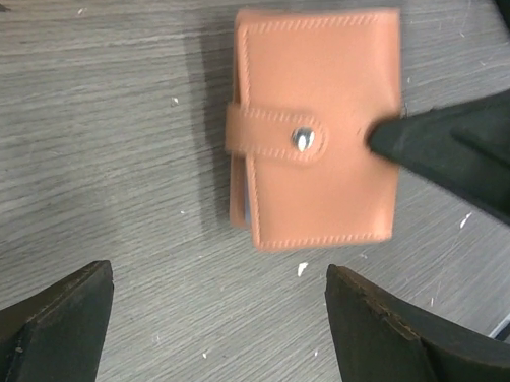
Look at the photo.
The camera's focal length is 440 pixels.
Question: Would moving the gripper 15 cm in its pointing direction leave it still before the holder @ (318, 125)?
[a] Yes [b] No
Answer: b

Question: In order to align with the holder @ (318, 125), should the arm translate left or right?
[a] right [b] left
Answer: a

